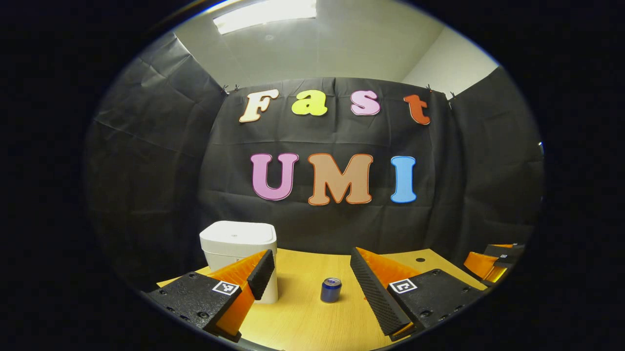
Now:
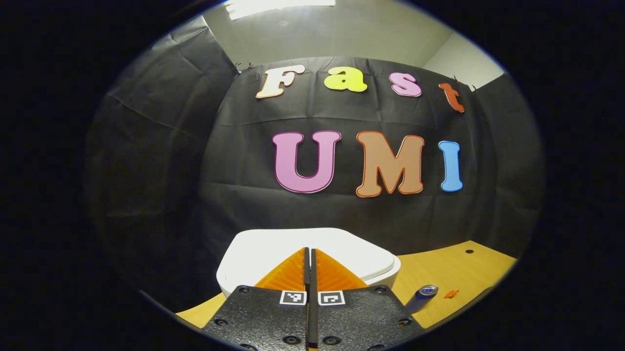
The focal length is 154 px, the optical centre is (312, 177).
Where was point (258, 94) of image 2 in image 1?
[240, 119]
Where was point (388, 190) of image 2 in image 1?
[336, 200]
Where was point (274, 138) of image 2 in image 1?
[252, 158]
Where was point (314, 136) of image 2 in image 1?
[279, 157]
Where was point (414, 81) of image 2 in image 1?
[375, 98]
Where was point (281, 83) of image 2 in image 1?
[258, 108]
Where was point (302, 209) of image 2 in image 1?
[270, 212]
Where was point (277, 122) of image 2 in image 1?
[254, 144]
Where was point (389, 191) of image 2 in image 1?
[337, 201]
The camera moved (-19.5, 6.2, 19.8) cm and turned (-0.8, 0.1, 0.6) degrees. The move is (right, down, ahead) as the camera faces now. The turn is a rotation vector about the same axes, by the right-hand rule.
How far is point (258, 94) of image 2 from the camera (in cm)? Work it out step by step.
Same point in image 1: (240, 119)
Lens distortion: too large to triangulate
Depth ≈ 72.1 cm
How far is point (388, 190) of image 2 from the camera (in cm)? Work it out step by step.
Same point in image 1: (336, 200)
Lens distortion: too large to triangulate
Depth ≈ 59.5 cm
